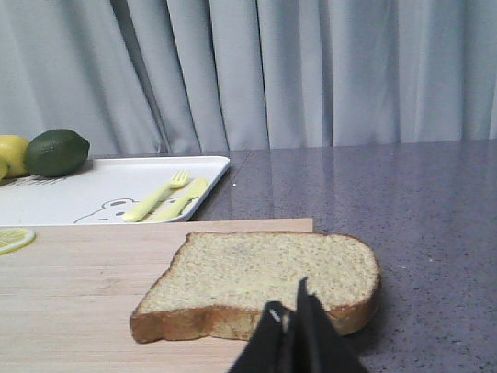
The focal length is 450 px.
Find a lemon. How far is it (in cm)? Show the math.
Position in the image: (8, 146)
Endpoints: (11, 134), (11, 176)
Apparent size = 176 - 134 = 42 px
Physical size ~ 6.1 cm
Distance from the camera = focal length * physical size / apparent size = 450 * 6.1 / 42 = 65.4 cm
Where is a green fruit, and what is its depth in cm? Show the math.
Position in the image: (58, 152)
Endpoints: (56, 129), (56, 176)
Apparent size = 176 - 129 = 47 px
Physical size ~ 6.6 cm
Distance from the camera = focal length * physical size / apparent size = 450 * 6.6 / 47 = 63.2 cm
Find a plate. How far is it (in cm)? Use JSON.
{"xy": [95, 197], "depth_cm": 56.2}
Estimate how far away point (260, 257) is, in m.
0.313
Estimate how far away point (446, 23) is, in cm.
66.7
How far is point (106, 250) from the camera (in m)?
0.377
